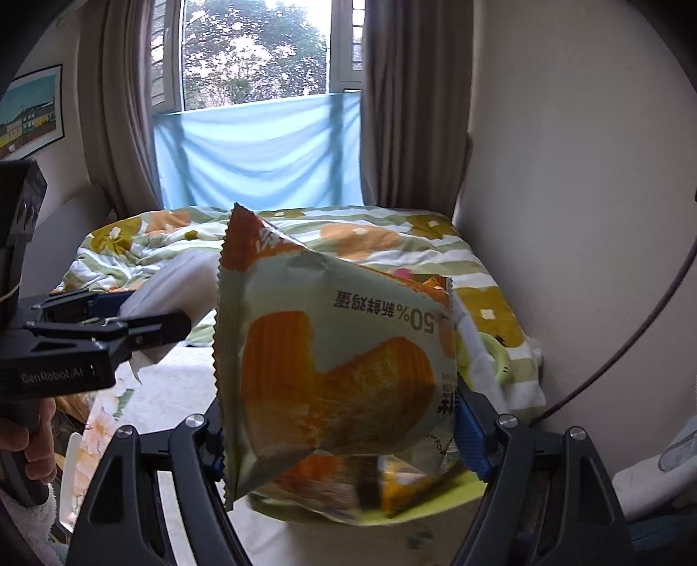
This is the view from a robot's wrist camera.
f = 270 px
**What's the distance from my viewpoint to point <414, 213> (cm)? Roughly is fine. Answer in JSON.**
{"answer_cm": 129}

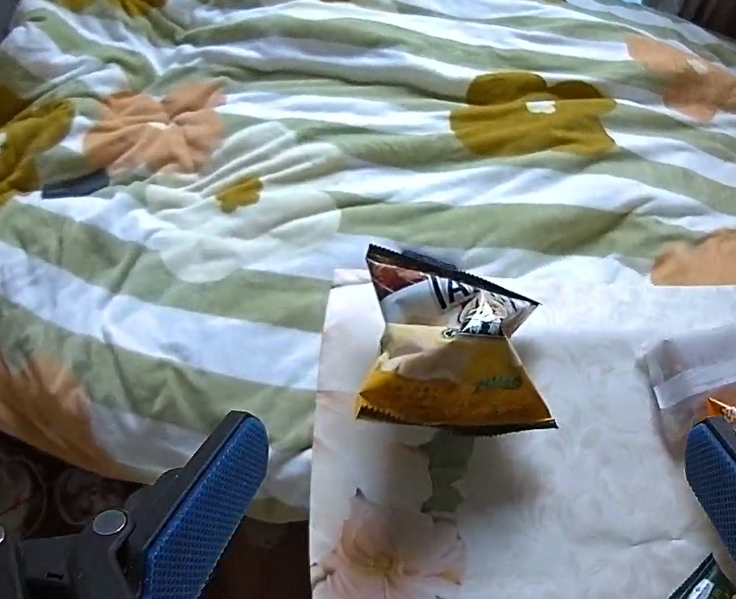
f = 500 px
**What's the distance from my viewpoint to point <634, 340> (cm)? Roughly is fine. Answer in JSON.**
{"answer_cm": 34}

